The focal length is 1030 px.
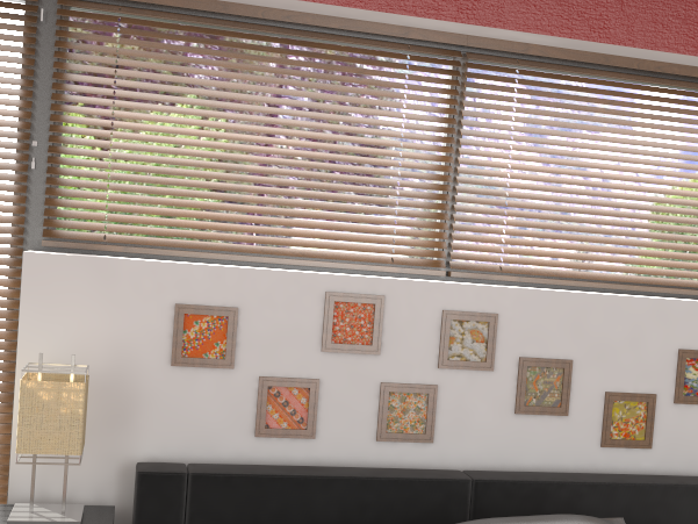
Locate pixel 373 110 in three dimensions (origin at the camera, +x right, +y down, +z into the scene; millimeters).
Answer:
(89, -543, 3735)

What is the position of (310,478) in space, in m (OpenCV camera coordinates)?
(-0.12, 0.68, 3.24)

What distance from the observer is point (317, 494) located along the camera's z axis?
3.24 metres

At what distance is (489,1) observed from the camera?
11.9 feet

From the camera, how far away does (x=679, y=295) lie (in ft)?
13.2

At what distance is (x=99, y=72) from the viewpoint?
353 centimetres

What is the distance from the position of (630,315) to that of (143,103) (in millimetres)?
1857

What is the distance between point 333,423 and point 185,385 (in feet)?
1.66

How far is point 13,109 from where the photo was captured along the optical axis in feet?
11.6

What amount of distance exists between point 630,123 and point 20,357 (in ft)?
7.72

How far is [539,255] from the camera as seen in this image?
3.86 m

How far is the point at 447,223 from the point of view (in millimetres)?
3830

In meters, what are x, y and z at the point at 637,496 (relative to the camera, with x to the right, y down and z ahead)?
(0.99, 0.81, 3.46)

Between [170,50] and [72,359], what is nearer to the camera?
[72,359]

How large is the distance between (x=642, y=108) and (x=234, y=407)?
1.92 meters

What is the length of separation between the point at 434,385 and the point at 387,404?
0.18 m

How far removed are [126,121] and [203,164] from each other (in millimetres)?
303

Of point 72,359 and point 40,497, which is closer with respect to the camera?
point 72,359

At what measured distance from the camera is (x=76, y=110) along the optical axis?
352 centimetres

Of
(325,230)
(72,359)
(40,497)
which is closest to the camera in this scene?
(72,359)

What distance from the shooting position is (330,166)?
12.1 ft

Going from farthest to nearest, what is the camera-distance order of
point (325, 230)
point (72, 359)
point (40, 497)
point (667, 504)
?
1. point (325, 230)
2. point (667, 504)
3. point (40, 497)
4. point (72, 359)

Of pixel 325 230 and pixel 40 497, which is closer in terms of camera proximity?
pixel 40 497
